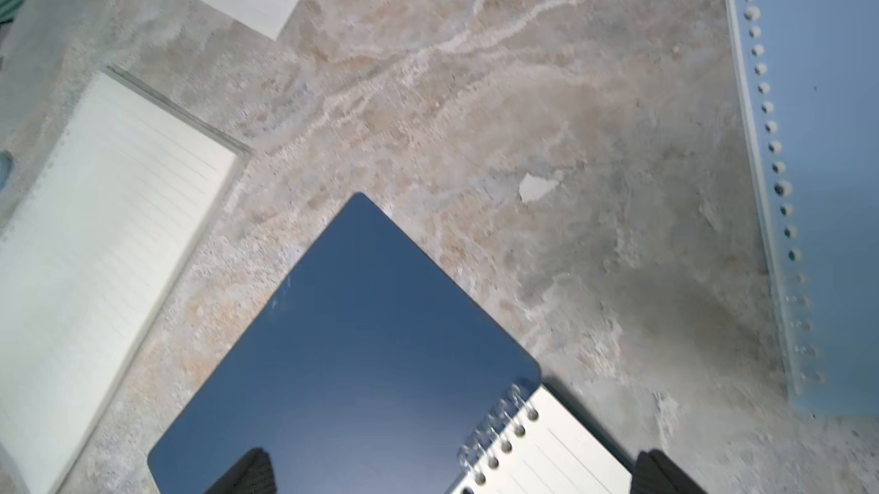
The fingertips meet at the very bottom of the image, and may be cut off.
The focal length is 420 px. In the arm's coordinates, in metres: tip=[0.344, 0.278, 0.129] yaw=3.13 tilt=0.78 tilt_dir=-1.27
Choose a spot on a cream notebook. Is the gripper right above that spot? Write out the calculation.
Cream notebook: pixel (72, 283)
Where the gripper would land: (513, 413)
Error right in the image ≈ -0.326 m
Error up in the image ≈ 0.072 m
Image right, in the arm's axes = (cos(yaw), sin(yaw)) = (cos(3.13), sin(3.13)) = (-1.000, 0.012)
Image up, in the arm's axes = (-sin(yaw), cos(yaw)) = (-0.012, -1.000)
Move = error right × image right + error up × image up = -0.326 × (-1.000, 0.012) + 0.072 × (-0.012, -1.000) = (0.325, -0.076) m
New position = tip + move = (0.344, 0.278) + (0.325, -0.076) = (0.669, 0.202) m
Length of the move = √(0.325² + (-0.076)²) = 0.334 m
Lined up (within 0.02 m)? 0.334 ≥ 0.02, so no
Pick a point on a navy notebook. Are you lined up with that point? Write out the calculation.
Navy notebook: pixel (358, 382)
Where the gripper would land: (513, 413)
Error right in the image ≈ -0.085 m
Error up in the image ≈ 0.012 m
Image right, in the arm's axes = (cos(yaw), sin(yaw)) = (cos(3.13), sin(3.13)) = (-1.000, 0.012)
Image up, in the arm's axes = (-sin(yaw), cos(yaw)) = (-0.012, -1.000)
Move = error right × image right + error up × image up = -0.085 × (-1.000, 0.012) + 0.012 × (-0.012, -1.000) = (0.085, -0.013) m
New position = tip + move = (0.344, 0.278) + (0.085, -0.013) = (0.429, 0.265) m
Length of the move = √(0.085² + (-0.013)²) = 0.086 m
Lined up (within 0.02 m)? 0.086 ≥ 0.02, so no
